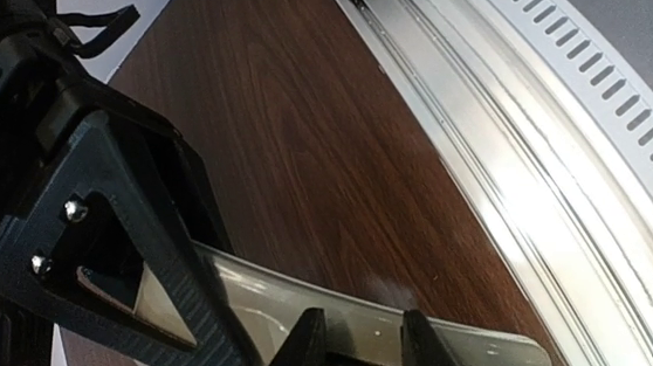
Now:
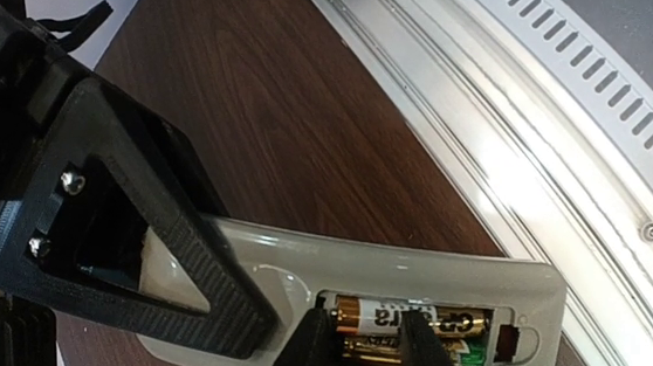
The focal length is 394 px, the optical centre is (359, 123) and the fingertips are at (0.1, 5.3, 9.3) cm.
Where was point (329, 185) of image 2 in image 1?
[355, 216]
